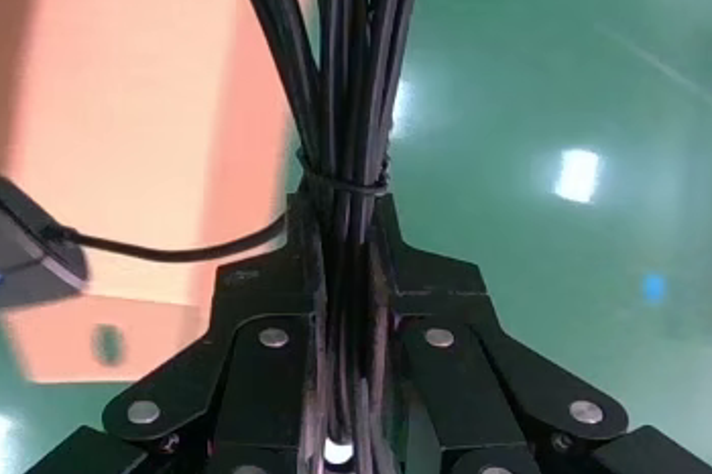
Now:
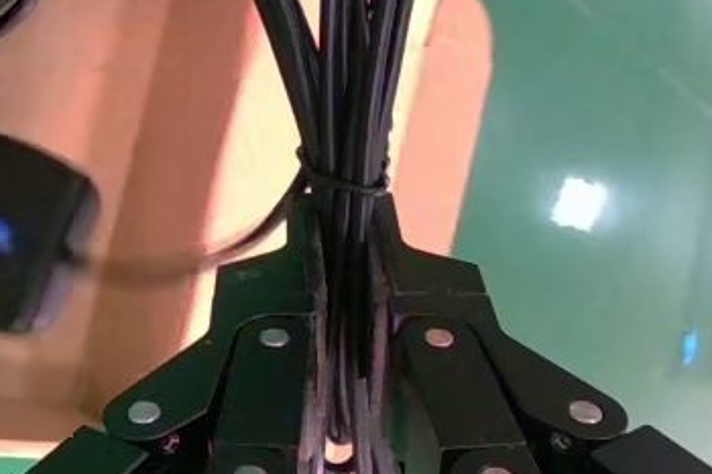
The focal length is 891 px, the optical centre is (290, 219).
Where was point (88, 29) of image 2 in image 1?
out of view
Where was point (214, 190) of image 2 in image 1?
[29, 81]
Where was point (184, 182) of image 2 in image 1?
[7, 79]
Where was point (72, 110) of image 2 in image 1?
out of view
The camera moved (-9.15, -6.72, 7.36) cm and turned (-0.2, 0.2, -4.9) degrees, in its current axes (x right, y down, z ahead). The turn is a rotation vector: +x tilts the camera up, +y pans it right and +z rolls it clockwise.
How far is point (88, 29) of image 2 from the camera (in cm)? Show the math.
In image 1: out of view, so can't triangulate
Depth ~ 36.4 cm
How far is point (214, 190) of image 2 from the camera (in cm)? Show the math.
In image 1: (29, 81)
Lens distortion: small
With the camera's turn undone = (29, 81) rotated by (0.2, -0.2, 4.9) degrees = (38, 56)
Disparity in x = 38 - 214 = -176 px
Pixels from centre = 38 - 290 = -252 px
Depth = (focal length * move right - pixels from centre * move ahead) / disparity = (891 * (-9.15) - (-252) * 7.36) / (-176) = (-8152.65 - (-1854.72)) / (-176) = -6297.93 / (-176) = 35.8 cm
